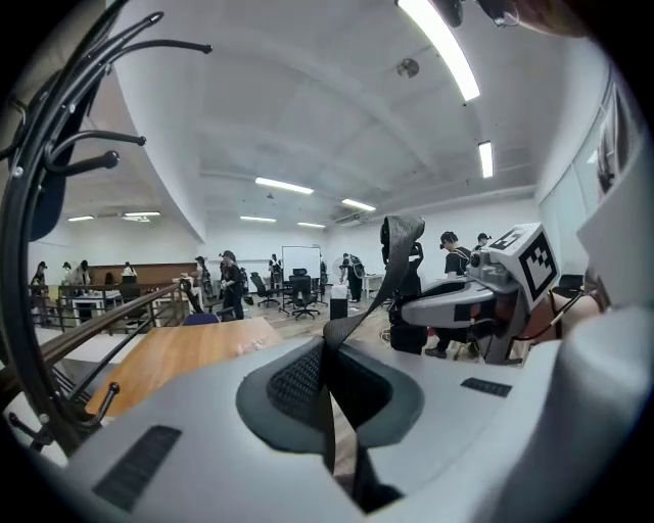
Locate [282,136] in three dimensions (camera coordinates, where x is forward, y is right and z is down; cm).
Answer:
(226.3, -75.1, -222.6)

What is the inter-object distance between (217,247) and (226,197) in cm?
165.4

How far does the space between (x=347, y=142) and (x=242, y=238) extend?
4313mm

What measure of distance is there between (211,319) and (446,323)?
62.46 inches

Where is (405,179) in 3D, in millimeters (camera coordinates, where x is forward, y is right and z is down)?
(3774, 2276, -2307)

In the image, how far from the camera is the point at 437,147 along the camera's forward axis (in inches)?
94.93

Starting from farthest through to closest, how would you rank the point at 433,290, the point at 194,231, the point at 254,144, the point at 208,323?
1. the point at 194,231
2. the point at 254,144
3. the point at 208,323
4. the point at 433,290

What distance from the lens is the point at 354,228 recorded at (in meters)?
6.102

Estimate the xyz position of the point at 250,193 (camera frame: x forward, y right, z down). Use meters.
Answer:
(3.922, -2.088, -1.903)

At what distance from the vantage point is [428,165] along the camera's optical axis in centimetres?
307.6

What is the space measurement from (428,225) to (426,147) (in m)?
2.431

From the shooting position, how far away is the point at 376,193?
15.188ft

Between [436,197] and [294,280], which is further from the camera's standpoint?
[436,197]

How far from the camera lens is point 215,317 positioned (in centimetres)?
117.5

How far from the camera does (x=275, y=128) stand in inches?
81.15

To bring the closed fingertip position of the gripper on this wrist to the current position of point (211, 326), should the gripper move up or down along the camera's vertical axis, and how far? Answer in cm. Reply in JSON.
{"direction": "down", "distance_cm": 48.9}

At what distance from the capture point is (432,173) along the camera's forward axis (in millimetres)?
3328

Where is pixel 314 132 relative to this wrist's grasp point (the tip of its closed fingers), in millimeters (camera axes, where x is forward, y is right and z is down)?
(2156, -193, -2337)

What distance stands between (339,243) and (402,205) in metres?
2.817

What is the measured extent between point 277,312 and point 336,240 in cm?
379.4

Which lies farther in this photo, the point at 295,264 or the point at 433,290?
the point at 295,264

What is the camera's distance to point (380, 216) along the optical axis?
524.1cm

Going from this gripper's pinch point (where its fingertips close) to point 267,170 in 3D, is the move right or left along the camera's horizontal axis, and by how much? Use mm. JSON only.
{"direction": "left", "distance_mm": 1332}

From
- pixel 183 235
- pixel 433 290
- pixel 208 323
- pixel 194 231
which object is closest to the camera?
pixel 433 290

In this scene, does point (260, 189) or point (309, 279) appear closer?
point (309, 279)

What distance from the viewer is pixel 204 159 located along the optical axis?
2.315 metres

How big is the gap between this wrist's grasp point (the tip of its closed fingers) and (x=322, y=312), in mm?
3928
